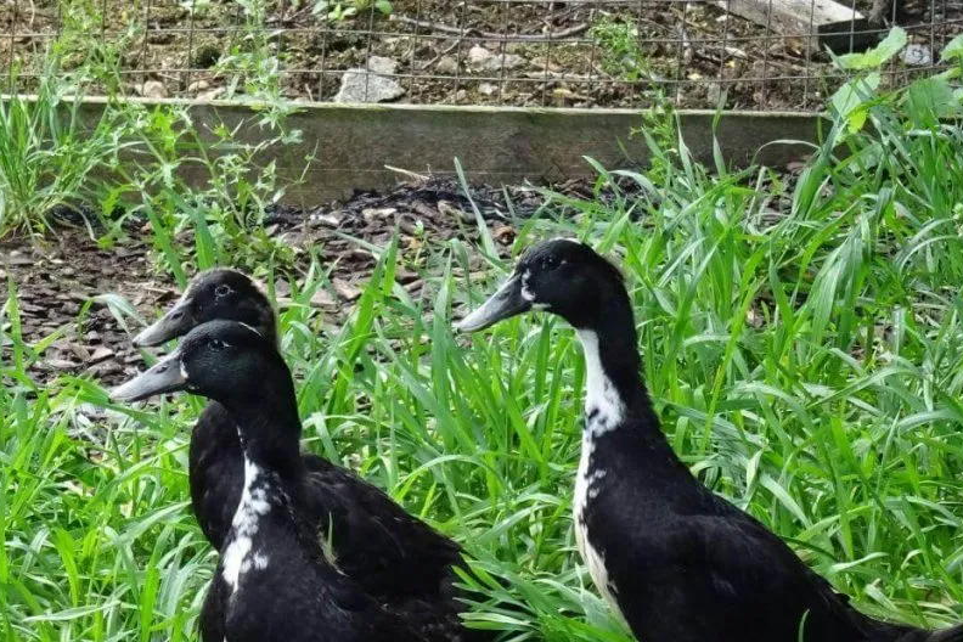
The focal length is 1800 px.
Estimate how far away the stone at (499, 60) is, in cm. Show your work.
Endpoints: (468, 51), (521, 65)
Real span ≈ 23.0 cm
Span in pixels = √((521 − 468)² + (65 − 51)²) = 55 px
Depth = focal length × real span ÷ span in pixels = 1800 × 23.0 ÷ 55 = 752.7 cm
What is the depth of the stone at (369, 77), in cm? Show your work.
Endpoints: (337, 89), (404, 89)
Real span ≈ 26.9 cm
Span in pixels = 404 − 337 = 67 px
Depth = focal length × real span ÷ span in pixels = 1800 × 26.9 ÷ 67 = 722.7 cm
